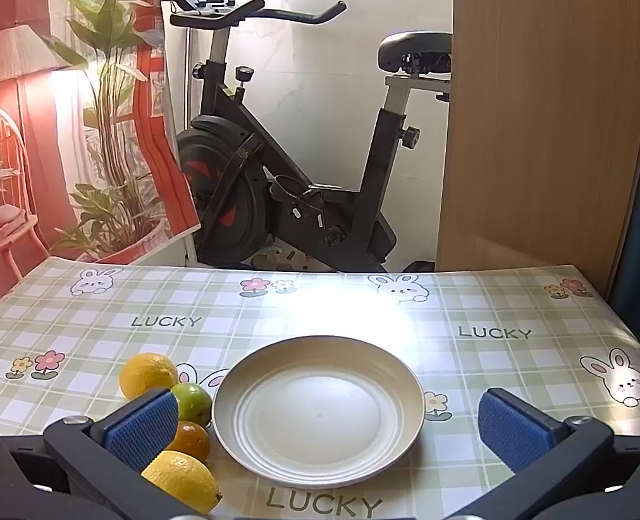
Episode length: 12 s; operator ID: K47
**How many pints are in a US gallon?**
There are 8 US pints in a US gallon.

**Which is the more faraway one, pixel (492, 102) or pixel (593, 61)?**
pixel (492, 102)

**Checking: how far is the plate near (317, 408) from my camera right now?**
42.5 cm

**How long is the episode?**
12 seconds

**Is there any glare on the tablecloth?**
Yes, bright light reflects off the tablecloth behind the plate.

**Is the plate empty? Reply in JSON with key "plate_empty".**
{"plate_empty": true}

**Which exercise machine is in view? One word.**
Bike

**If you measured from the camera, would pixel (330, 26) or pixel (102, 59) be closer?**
pixel (102, 59)

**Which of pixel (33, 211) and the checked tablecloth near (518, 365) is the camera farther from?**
pixel (33, 211)

